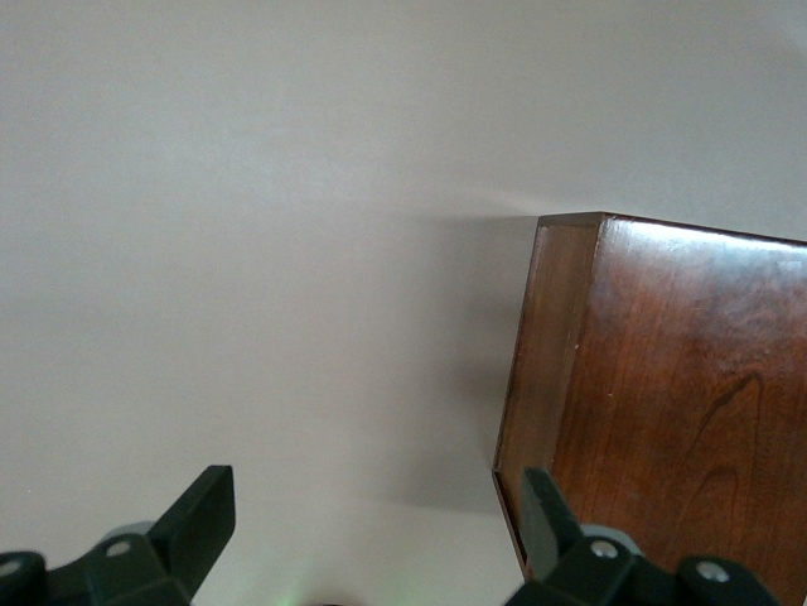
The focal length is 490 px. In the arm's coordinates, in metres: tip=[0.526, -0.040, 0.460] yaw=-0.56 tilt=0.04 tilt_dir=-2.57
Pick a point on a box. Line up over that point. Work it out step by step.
Box: pixel (668, 380)
Where the gripper would land: (406, 310)
Error right in the image ≈ 0.230 m
Error up in the image ≈ -0.038 m
Image right, in the arm's axes = (cos(yaw), sin(yaw)) = (cos(-0.56), sin(-0.56)) = (0.847, -0.531)
Image up, in the arm's axes = (-sin(yaw), cos(yaw)) = (0.531, 0.847)
Move = error right × image right + error up × image up = 0.230 × (0.847, -0.531) + (-0.038) × (0.531, 0.847) = (0.175, -0.154) m
New position = tip + move = (0.526, -0.040) + (0.175, -0.154) = (0.701, -0.194) m
Distance to move = √(0.175² + (-0.154)²) = 0.233 m
Already lined up (within 0.02 m)? 0.233 ≥ 0.02, so no
